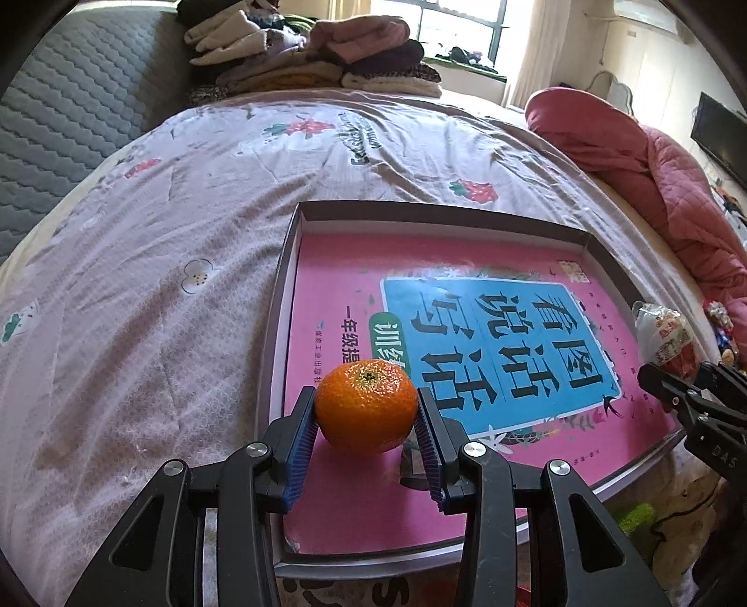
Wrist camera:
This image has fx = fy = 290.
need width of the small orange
About 3.8 centimetres across.
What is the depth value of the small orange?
9.4 centimetres or so.
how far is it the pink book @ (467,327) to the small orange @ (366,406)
Looks like 10.6 centimetres.
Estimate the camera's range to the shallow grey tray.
Somewhere near 17.0 centimetres.
